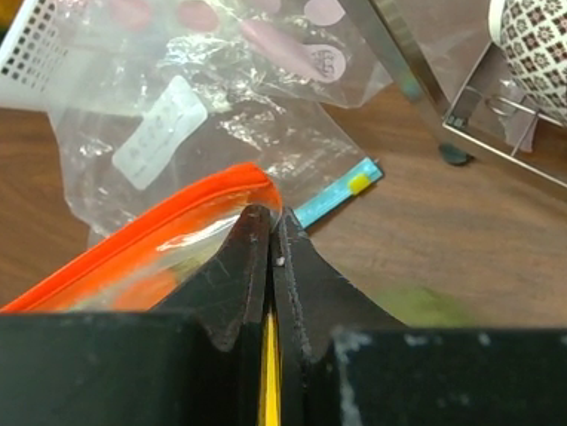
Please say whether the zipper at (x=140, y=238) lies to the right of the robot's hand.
no
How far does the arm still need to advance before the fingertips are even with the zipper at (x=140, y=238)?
0.6cm
